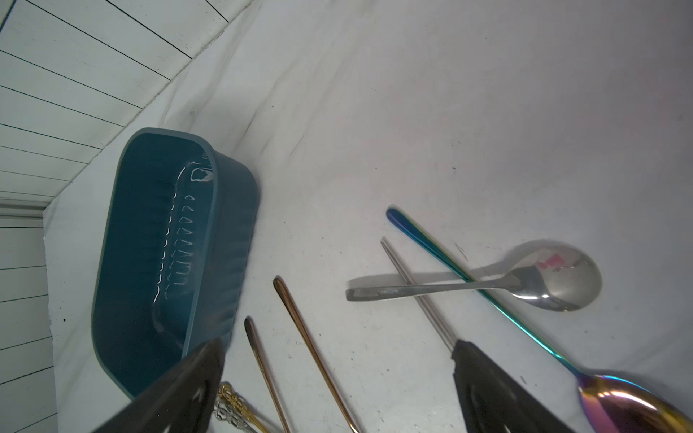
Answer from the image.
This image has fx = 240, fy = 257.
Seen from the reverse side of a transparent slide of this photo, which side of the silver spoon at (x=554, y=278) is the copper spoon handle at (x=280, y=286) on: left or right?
right

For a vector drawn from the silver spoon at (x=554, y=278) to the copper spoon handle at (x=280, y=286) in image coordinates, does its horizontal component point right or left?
left

